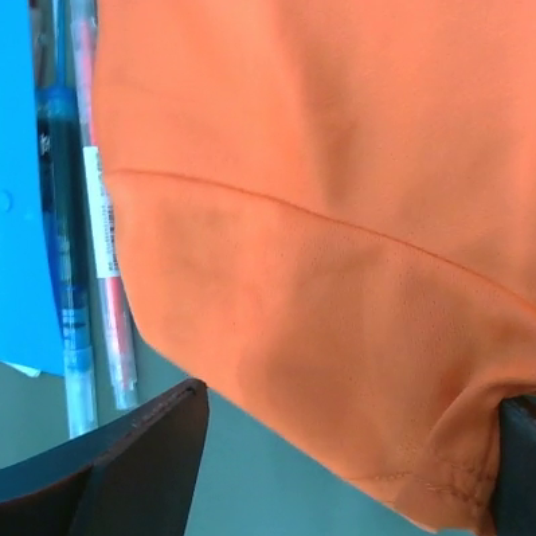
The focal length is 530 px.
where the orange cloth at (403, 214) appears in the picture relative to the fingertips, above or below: Above.
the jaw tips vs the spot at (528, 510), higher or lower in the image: Higher.
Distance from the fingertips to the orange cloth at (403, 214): 5.2 centimeters.
